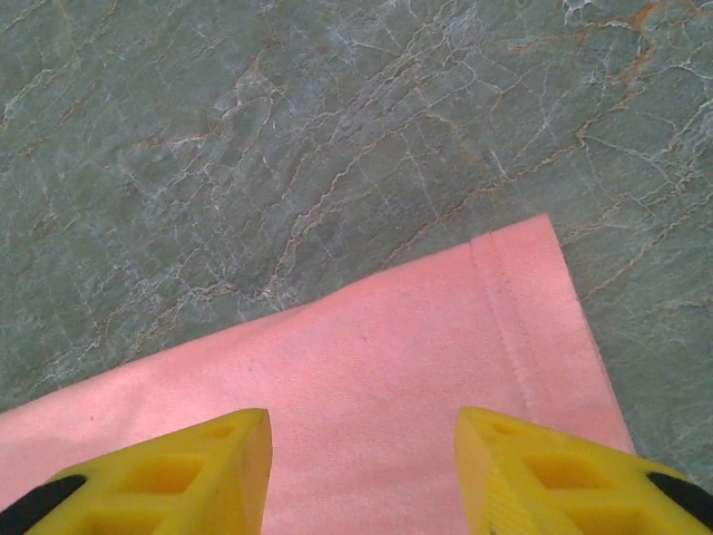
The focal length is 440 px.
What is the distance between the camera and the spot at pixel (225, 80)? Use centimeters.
around 17.9 cm
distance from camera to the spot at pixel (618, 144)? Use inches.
around 5.2 in
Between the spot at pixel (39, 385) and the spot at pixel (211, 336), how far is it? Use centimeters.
around 9.6 cm
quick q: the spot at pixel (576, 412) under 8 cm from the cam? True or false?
false
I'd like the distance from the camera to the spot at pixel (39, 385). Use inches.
around 7.7 in
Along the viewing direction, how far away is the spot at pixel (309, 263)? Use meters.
around 0.160 m
